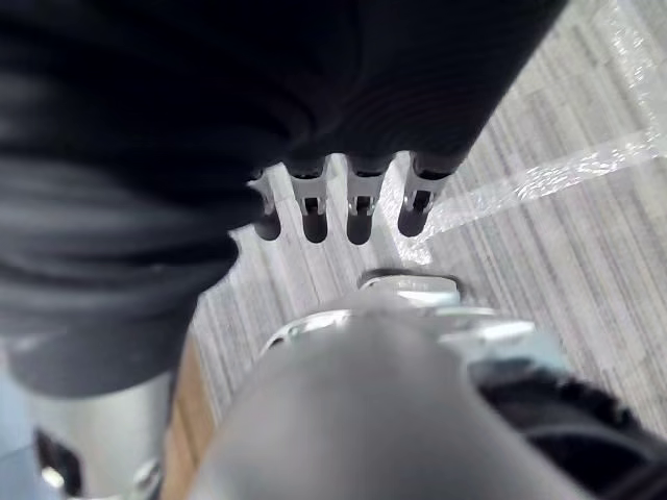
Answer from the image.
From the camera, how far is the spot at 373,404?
Its depth is about 97 mm.
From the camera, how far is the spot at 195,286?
Its depth is about 61 mm.
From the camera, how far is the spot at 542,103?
Its depth is about 540 mm.
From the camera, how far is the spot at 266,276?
Its depth is about 681 mm.
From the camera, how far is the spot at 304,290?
Its depth is about 656 mm.
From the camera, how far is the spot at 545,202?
Its depth is about 540 mm.
